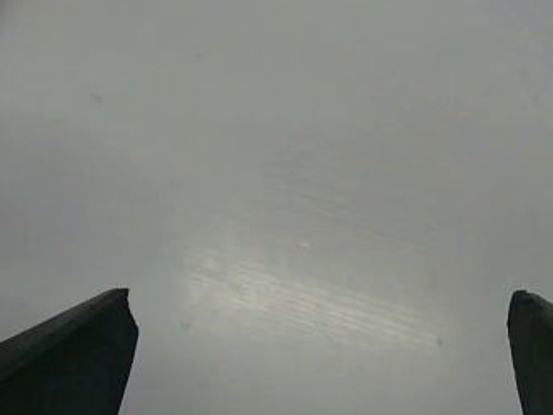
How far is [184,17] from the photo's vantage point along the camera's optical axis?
1.499 ft

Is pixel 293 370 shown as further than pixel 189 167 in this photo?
No

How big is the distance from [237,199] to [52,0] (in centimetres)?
23.1

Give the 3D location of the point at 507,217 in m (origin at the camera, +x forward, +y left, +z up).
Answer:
(0.337, -0.123, -0.005)

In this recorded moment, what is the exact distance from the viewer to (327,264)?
0.365 m

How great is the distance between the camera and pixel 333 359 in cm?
34.7

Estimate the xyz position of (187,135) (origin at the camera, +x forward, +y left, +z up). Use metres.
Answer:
(0.425, 0.056, 0.045)

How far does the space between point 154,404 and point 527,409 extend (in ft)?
0.927

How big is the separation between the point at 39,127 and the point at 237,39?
0.152 meters

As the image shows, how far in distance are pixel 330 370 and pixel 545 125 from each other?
0.177 metres

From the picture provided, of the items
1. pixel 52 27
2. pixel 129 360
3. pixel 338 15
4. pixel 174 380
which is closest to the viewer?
pixel 129 360

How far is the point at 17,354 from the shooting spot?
0.108 metres

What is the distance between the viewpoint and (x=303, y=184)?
0.385m

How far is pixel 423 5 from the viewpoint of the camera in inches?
15.56

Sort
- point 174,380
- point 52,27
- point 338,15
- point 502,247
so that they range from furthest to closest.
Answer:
point 52,27, point 338,15, point 174,380, point 502,247

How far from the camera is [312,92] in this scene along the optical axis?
1.322ft

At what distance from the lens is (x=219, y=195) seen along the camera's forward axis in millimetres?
403

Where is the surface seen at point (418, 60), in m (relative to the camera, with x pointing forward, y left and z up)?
(0.385, -0.085, 0.087)

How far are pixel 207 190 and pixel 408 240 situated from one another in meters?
0.129

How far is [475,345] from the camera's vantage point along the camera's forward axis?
323 millimetres

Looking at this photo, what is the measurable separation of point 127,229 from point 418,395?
20.6 centimetres

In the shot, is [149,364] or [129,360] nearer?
[129,360]

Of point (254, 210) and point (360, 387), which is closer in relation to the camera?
point (360, 387)
